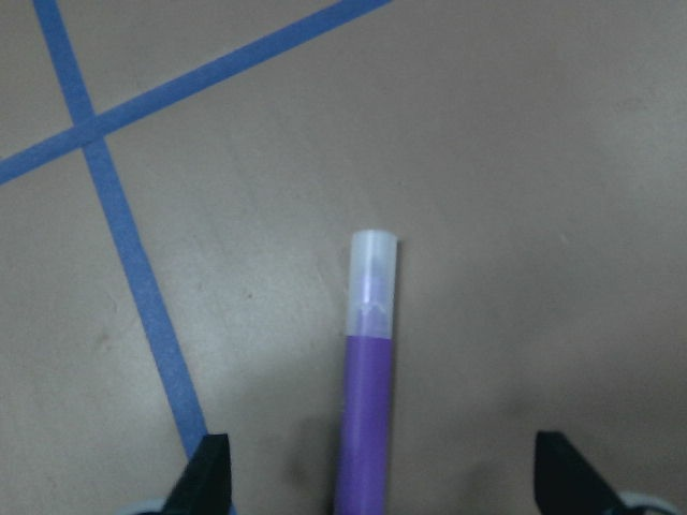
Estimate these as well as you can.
Please report the left/right offset of the purple pen at pixel <361, 482> from the gripper.
left 0.8 cm
How far above or below the gripper's pointing line does the purple pen at pixel <361, 482> sit in the in-hand camera?
down 1.2 cm
